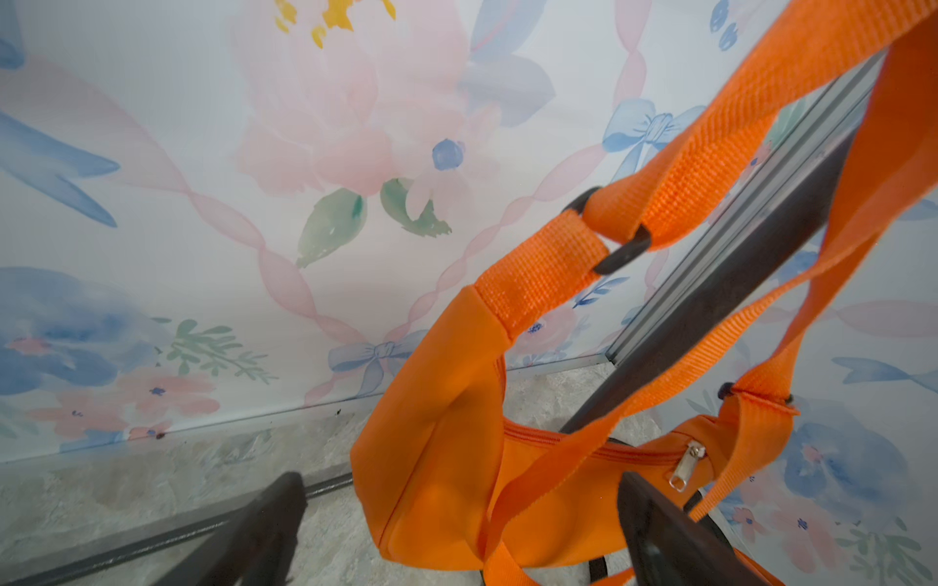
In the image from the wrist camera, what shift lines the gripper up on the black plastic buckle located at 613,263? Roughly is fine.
Right: 0.04m and up: 0.05m.
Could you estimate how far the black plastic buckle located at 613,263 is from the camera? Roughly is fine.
0.09m.
